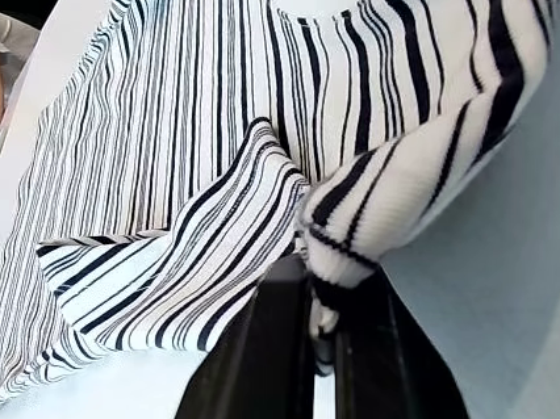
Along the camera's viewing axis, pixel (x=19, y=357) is 294 mm out.
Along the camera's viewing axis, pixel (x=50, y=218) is 341 mm out.
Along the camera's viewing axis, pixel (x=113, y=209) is 252 mm out.
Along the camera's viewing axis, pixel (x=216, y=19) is 246 mm out.
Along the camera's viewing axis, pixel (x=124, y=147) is 274 mm out.
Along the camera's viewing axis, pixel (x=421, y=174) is 65 mm out.
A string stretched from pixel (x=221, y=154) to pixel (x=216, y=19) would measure 105 mm.
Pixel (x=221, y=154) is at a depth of 184 mm.
